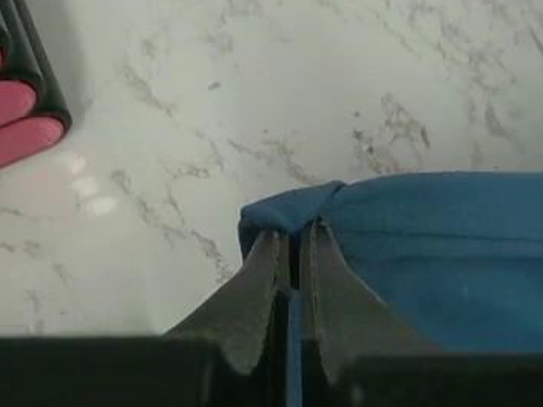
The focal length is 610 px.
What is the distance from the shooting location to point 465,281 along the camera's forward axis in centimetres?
19.6

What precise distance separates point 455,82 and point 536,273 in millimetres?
359

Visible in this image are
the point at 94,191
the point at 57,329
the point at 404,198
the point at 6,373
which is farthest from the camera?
the point at 94,191

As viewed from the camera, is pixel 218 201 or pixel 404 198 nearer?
pixel 404 198

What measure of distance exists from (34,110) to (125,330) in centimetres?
17.8

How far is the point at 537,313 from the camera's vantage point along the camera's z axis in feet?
0.660

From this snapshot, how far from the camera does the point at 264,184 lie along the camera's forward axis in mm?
499

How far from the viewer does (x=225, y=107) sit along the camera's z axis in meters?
0.520

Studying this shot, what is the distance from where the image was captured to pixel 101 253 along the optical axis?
48.5 centimetres

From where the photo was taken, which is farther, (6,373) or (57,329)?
(57,329)

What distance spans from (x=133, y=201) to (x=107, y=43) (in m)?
0.152

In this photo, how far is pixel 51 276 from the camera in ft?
1.578

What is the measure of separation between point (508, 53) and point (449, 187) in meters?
0.431

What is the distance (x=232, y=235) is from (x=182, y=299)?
62 mm

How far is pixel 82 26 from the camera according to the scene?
1.789 ft

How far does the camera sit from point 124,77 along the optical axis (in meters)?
0.530

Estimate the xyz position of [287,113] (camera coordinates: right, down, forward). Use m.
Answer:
(0.014, -0.078, 0.517)

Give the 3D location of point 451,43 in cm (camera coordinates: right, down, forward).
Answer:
(16.4, -14.6, 53.4)

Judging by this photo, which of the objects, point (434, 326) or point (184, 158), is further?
point (184, 158)

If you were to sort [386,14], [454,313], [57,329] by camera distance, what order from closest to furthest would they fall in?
[454,313]
[57,329]
[386,14]

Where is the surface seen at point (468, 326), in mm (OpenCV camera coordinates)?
(66, 41, 202)

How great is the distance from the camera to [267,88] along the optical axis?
52.4cm

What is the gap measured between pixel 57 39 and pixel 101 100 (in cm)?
7.7
